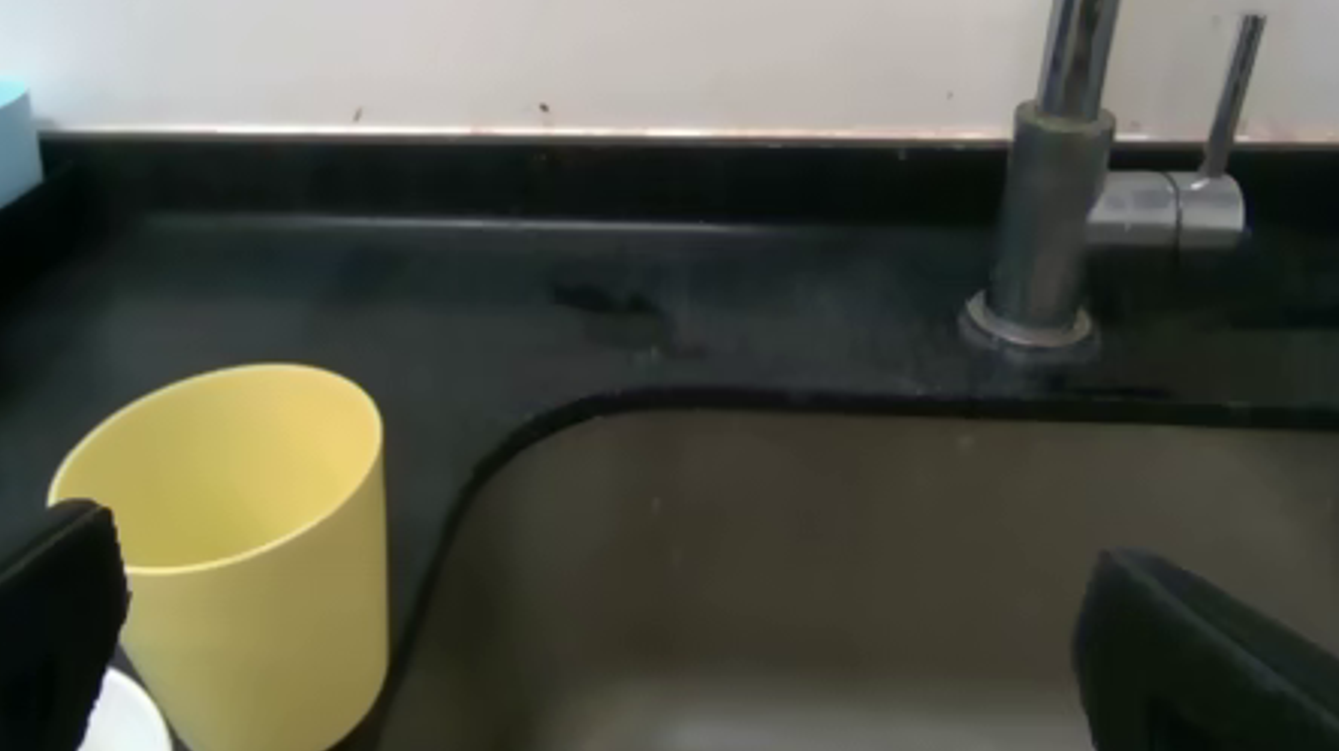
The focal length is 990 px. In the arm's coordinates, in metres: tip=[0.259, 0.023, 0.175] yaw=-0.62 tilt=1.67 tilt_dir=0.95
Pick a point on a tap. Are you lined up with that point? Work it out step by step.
Tap: at (1087, 37)
Going straight down, the gripper lands: below the picture
Error right in the picture ≈ 0.168 m
Error up in the picture ≈ 0.321 m
Picture right, in the arm's axes = (cos(yaw), sin(yaw)) = (cos(-0.62), sin(-0.62)) = (0.814, -0.581)
Picture up, in the arm's axes = (-sin(yaw), cos(yaw)) = (0.581, 0.814)
Move = error right * picture right + error up * picture up = 0.168 * (0.814, -0.581) + 0.321 * (0.581, 0.814) = (0.323, 0.164) m
Goal = tip + move = (0.259, 0.023) + (0.323, 0.164) = (0.582, 0.187) m
Distance to move = sqrt(0.323^2 + 0.164^2) = 0.362 m
Lined up (within 0.02 m)? 0.362 >= 0.02, so no
